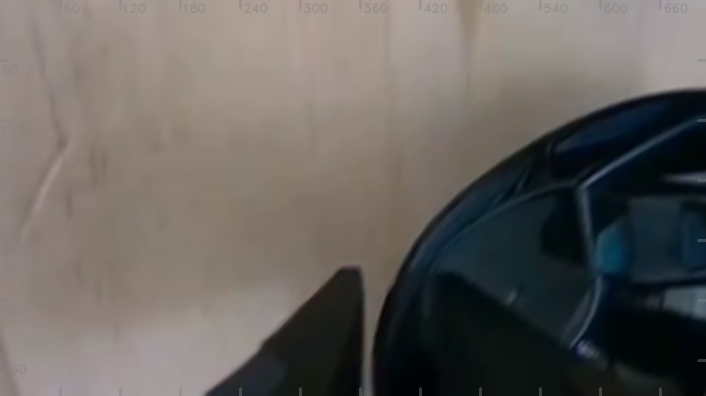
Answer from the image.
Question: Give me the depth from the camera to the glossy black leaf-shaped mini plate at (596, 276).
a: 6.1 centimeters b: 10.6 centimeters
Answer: b

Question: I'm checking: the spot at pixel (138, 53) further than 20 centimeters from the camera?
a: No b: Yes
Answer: a

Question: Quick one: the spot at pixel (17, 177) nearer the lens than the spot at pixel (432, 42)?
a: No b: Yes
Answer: b

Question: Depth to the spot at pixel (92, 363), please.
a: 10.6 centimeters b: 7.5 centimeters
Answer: a

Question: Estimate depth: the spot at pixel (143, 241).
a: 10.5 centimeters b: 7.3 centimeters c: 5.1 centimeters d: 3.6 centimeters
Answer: a

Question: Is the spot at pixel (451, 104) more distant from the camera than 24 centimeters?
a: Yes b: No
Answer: b

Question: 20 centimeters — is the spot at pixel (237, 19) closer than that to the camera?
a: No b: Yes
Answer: b

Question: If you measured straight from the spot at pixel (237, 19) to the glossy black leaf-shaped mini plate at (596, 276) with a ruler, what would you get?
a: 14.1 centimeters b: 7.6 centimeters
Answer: b

